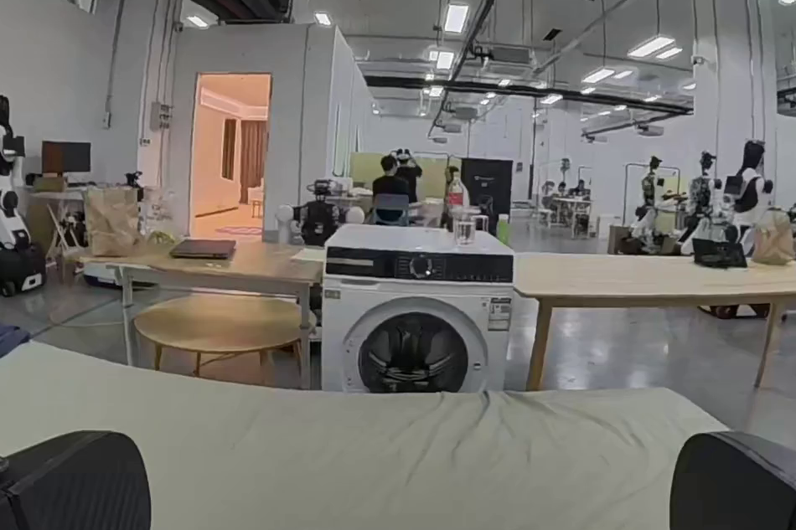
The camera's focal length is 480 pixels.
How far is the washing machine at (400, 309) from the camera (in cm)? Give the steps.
Physical span ≈ 57.7 cm
Edge pixels: (322, 306), (511, 314)
Span in the image = √((511 − 322)² + (314 − 306)²) = 189 px
Depth = focal length × physical span / span in the image = 480 × 57.7 / 189 = 146.5 cm
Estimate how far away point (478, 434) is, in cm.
83.7
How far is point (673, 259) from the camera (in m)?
2.019
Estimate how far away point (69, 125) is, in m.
4.796
